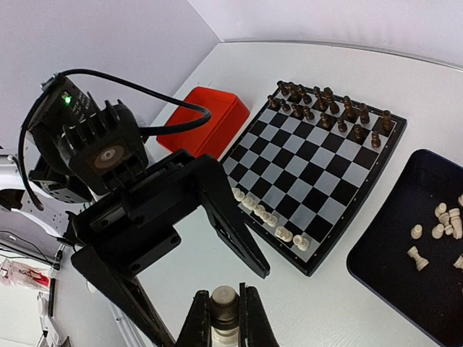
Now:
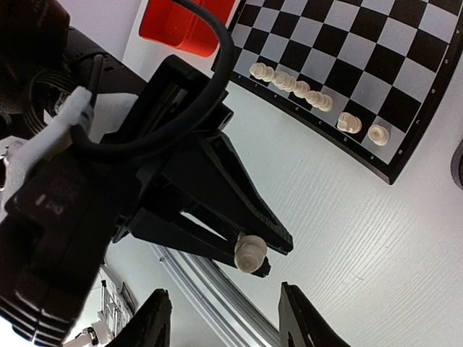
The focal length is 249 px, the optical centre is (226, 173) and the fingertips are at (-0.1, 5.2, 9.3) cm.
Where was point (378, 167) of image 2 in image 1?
[299, 263]
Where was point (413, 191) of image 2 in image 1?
[324, 282]
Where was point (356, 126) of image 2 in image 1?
[287, 236]
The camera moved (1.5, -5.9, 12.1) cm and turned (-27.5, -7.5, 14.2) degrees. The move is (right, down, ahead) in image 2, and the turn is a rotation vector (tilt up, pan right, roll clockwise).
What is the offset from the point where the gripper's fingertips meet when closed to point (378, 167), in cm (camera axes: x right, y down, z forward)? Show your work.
Match in image 1: (299, 263)
Lens distortion: too large to triangulate
Estimated depth ≈ 19.7 cm
Right of the camera ≈ 13.8 cm
Down from the camera ≈ -0.6 cm
From the fingertips = (right, down, depth) - fingertips = (13.8, -0.6, 19.7) - (-0.1, 5.2, 9.3) = (13.9, -5.8, 10.4) cm
Between the fingers? no
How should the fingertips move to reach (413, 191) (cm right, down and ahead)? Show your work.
Match in image 1: (324, 282)
Lens distortion: too large to triangulate
Estimated depth ≈ 18.6 cm
Right of the camera ≈ 17.4 cm
Down from the camera ≈ 1.6 cm
From the fingertips = (right, down, depth) - fingertips = (17.4, 1.6, 18.6) - (-0.1, 5.2, 9.3) = (17.5, -3.6, 9.3) cm
Between the fingers? no
